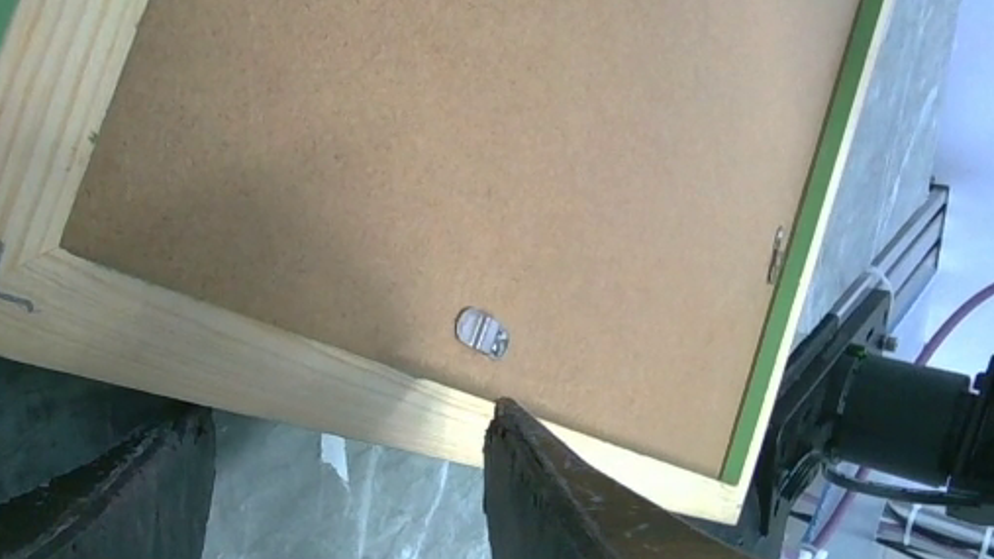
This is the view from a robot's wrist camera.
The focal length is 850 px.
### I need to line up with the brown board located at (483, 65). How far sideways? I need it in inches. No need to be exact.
Right 1 inch

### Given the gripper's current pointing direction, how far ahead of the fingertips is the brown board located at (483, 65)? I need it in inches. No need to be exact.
3 inches

